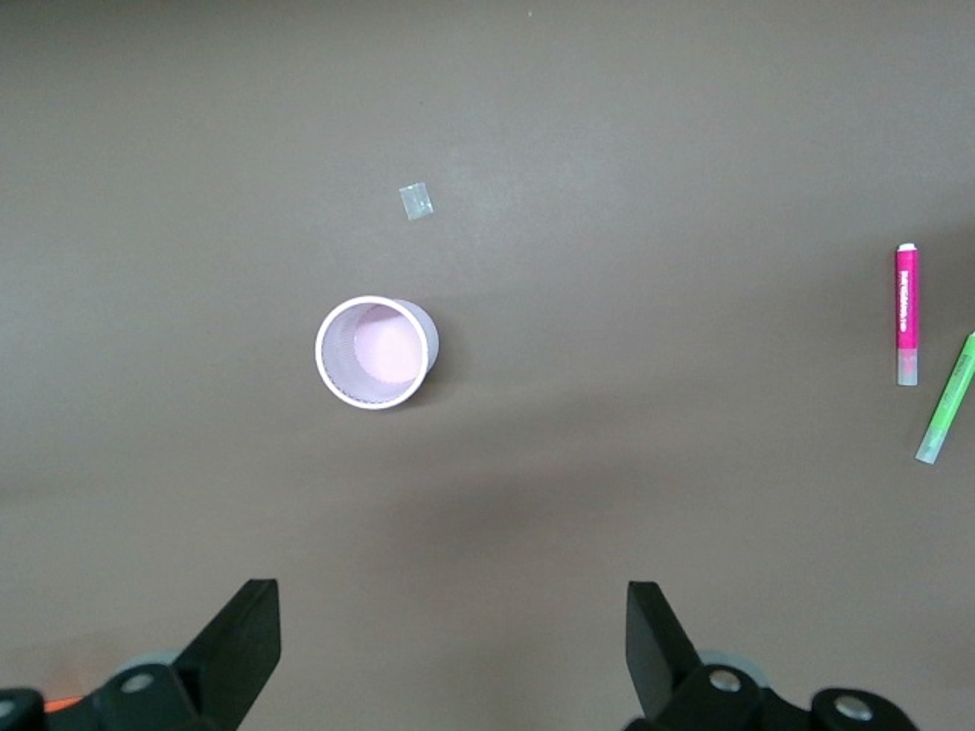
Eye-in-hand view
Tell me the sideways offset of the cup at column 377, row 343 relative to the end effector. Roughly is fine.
Left 99 mm.
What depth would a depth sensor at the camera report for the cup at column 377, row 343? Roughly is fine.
Roughly 555 mm.
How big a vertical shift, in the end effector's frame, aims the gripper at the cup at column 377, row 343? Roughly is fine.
Up 55 mm.
